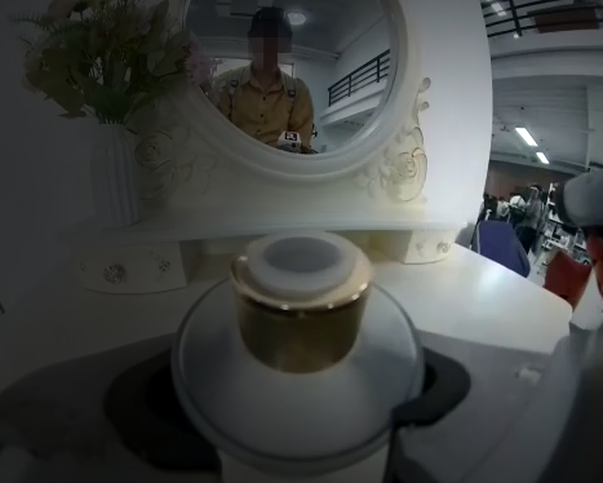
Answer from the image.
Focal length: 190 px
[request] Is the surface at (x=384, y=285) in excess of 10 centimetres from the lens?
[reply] yes
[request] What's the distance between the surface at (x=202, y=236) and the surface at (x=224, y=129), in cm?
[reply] 17.7
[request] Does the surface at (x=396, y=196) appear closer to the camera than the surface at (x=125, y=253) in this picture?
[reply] no
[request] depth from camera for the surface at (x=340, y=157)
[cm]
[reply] 34.5
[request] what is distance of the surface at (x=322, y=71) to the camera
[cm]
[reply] 389.9
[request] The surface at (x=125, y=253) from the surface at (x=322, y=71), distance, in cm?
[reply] 573.9
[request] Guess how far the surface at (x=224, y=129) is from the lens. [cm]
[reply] 26.2
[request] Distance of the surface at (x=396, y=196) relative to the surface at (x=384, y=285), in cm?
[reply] 23.3
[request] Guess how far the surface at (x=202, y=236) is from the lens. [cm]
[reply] 21.3
